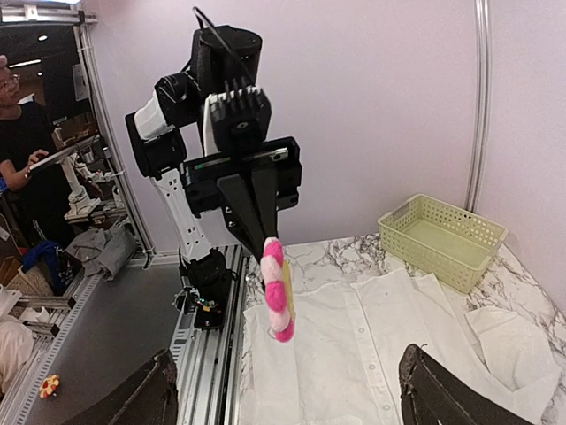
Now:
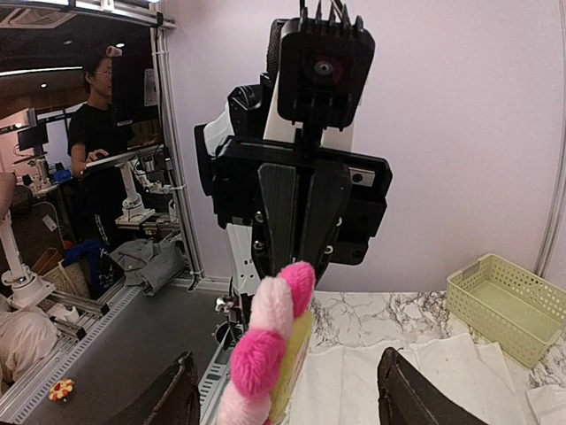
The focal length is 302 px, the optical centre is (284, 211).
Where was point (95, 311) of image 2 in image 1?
[62, 306]
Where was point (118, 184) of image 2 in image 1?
[62, 181]
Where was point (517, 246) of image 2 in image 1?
[444, 185]
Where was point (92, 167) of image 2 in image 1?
[35, 169]
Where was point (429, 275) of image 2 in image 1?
[363, 220]
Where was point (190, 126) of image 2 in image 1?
[121, 114]
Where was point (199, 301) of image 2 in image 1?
[155, 276]
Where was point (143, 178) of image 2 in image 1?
[84, 170]
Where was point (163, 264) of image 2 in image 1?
[116, 248]
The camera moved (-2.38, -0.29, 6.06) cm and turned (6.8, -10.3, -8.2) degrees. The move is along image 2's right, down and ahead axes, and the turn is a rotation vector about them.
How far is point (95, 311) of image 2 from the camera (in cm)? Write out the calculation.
Match in image 1: (62, 306)
Lens distortion: too large to triangulate
Depth by eye ≈ 71.8 cm
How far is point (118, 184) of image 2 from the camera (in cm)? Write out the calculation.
Match in image 1: (62, 181)
Lens distortion: too large to triangulate
Depth by eye ≈ 128.3 cm
